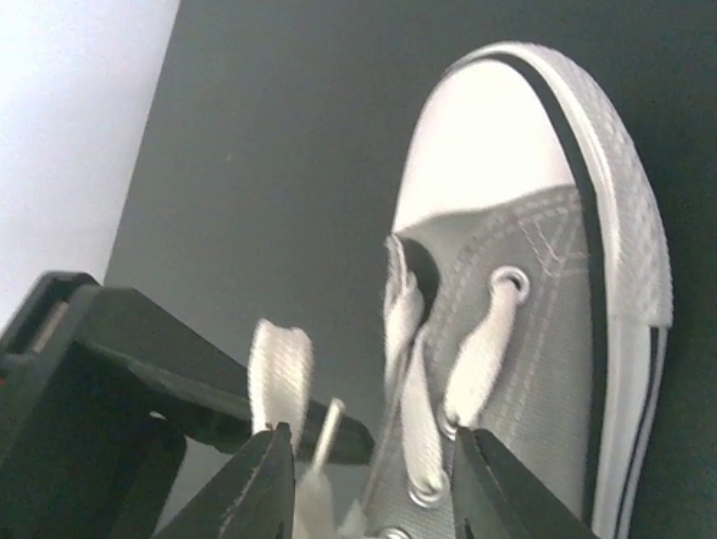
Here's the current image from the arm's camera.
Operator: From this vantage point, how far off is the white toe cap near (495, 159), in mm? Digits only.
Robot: 146
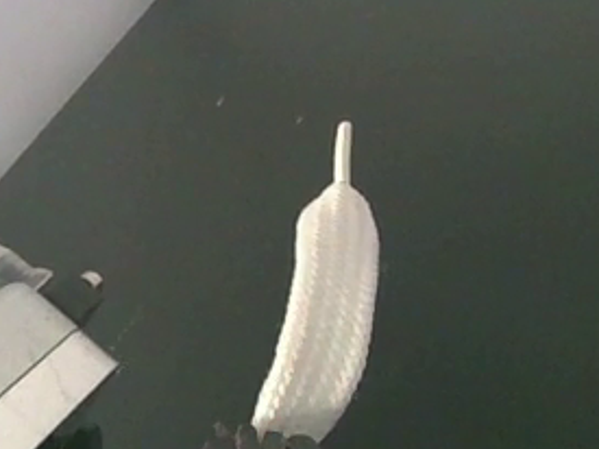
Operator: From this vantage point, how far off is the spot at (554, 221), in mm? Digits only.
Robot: 429
